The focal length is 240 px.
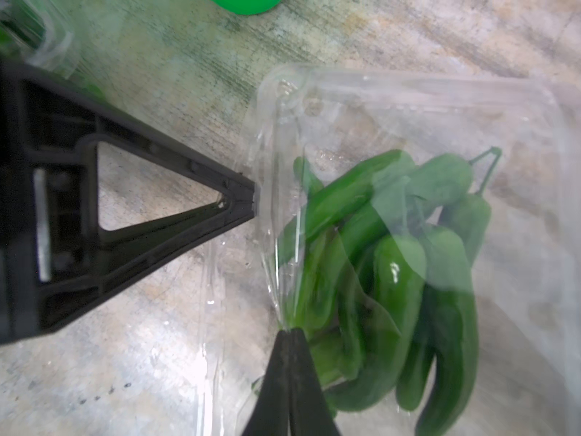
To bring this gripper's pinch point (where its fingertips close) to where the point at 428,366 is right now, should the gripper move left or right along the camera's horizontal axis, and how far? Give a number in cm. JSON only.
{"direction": "right", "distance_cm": 6.1}

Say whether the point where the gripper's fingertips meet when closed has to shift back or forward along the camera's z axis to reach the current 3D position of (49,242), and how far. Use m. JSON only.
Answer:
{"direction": "back", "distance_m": 0.036}

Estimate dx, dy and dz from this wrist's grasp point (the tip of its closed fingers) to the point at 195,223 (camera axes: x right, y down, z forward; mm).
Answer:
(-39, -45, 3)

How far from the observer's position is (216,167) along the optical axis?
9.4 cm

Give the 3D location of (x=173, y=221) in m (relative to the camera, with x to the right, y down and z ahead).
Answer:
(-0.048, 0.001, 0.099)

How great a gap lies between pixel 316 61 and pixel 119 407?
239 mm

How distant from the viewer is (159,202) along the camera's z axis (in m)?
0.16

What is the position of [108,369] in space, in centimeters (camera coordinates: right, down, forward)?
(-10.7, 8.3, 14.6)

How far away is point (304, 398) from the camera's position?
0.213 ft

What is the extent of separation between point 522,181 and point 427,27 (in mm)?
122

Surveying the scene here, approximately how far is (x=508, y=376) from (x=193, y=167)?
0.21 metres

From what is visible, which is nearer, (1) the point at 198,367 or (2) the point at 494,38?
(1) the point at 198,367

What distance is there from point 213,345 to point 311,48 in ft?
0.65

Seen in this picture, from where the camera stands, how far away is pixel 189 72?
16.8 cm

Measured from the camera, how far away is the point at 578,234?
16.3cm

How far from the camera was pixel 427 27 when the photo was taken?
0.579 feet

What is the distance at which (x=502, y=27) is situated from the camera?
0.585 ft

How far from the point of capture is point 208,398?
14.5cm

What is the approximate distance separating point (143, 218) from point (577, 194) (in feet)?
0.95

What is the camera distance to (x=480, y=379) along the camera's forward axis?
0.496 ft

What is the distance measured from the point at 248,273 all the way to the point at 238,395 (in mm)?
66

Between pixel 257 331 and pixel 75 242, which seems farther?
pixel 257 331

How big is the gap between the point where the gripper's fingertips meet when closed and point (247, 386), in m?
0.07

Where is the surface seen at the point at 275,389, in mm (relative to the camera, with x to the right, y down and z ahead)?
(-4, 43, 68)

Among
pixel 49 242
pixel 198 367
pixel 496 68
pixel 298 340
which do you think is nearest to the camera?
pixel 49 242

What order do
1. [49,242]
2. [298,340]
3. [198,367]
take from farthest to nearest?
[198,367] → [298,340] → [49,242]

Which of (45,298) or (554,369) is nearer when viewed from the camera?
(45,298)
